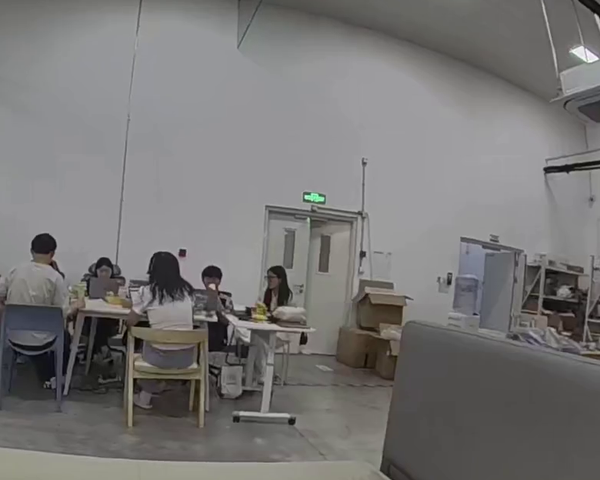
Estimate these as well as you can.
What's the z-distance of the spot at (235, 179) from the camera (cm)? 632.4
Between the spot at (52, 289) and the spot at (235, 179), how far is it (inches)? 154.1
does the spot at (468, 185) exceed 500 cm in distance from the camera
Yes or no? Yes
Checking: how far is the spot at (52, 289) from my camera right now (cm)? 268.4
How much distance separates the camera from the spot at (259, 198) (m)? 6.454
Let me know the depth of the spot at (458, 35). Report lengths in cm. 728.2
